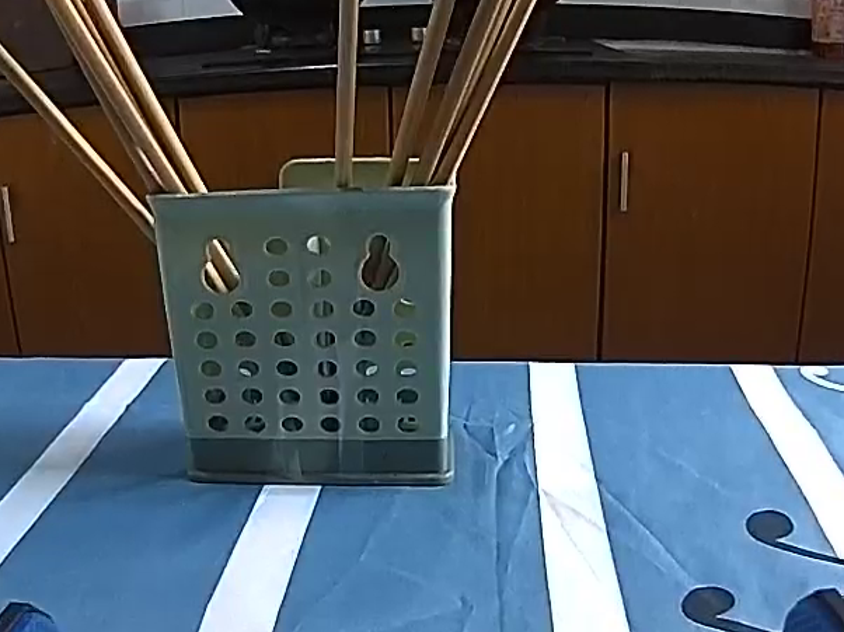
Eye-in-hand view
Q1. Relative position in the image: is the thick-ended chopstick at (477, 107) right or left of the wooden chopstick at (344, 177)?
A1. Right

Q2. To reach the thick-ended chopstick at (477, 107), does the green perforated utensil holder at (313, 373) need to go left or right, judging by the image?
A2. Right

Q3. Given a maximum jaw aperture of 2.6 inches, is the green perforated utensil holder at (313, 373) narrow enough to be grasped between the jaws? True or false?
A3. False

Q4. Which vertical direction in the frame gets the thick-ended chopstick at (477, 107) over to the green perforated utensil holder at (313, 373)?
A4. Down

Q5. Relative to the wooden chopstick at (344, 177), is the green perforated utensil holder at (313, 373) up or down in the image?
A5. Down

